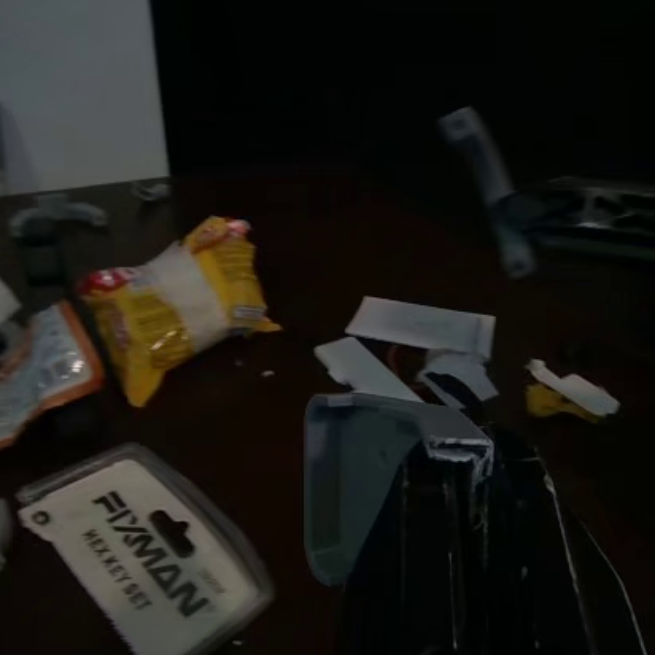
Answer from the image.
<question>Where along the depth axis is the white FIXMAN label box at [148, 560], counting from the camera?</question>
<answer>It's about 24.9 cm away.</answer>
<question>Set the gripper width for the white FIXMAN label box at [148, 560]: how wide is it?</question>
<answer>My estimate is 5.7 cm.</answer>
